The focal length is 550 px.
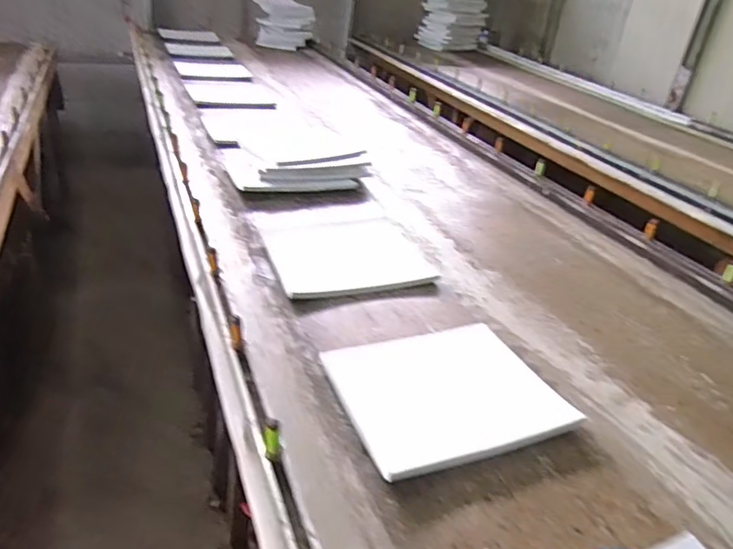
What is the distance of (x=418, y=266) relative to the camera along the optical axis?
3.304 feet

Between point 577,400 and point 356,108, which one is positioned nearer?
point 577,400

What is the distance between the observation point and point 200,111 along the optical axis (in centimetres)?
172.3

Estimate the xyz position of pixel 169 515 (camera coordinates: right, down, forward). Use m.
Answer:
(-0.519, 0.637, 1.454)

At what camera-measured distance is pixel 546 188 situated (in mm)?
1379

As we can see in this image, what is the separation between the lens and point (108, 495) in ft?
4.959

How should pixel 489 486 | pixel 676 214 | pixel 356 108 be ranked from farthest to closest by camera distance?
1. pixel 356 108
2. pixel 676 214
3. pixel 489 486

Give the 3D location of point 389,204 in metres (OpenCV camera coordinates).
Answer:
(0.054, -0.160, 1.253)

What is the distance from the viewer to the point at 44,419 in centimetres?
162.5

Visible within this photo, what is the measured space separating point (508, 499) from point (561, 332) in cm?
35.4

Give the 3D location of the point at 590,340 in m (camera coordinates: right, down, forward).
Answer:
(0.352, 0.103, 0.862)

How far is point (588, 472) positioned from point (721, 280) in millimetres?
579

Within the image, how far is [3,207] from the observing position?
122.3 centimetres

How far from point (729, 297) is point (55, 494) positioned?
5.510 feet

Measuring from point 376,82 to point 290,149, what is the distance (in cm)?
95.3

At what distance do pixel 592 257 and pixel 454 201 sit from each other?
0.349 m

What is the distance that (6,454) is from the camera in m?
1.534

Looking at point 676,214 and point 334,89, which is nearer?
point 676,214

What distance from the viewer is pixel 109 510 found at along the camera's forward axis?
1.472 metres

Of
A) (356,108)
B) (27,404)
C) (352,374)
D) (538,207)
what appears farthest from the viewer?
(356,108)

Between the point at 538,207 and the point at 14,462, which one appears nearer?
the point at 538,207

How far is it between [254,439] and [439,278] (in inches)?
19.11

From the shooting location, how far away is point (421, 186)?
1.378 metres
